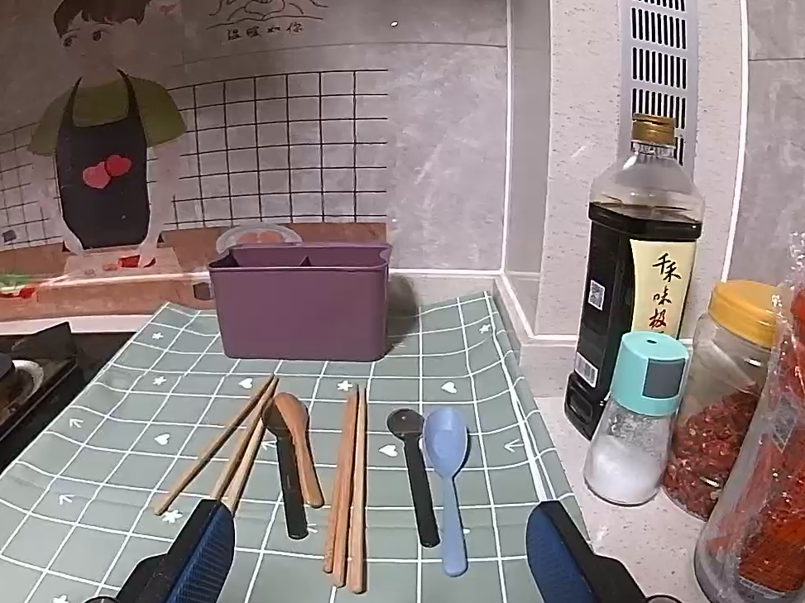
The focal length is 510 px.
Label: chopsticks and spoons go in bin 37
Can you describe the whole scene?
A kitchen counter is covered with a grey-green cloth with white lines, and wooden chopsticks and several spoons lie on it in front of a purple container. On the right are a bottle of dark sauce, a shaker with a teal lid and containers of red dried food. The wall behind has a cartoon figure in a dark apron, and parts of a gripper show at the bottom edge.

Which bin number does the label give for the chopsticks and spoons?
The label says they go in bin 37.

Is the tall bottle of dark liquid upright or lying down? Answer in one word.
Upright

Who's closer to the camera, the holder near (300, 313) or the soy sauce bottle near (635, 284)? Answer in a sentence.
The soy sauce bottle is nearer.

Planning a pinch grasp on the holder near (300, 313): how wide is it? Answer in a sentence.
It measures about 18.3 centimetres.

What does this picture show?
It shows chopsticks and spoons laid out on a checked green cloth on a kitchen counter, with a purple container behind them and seasonings to the right.

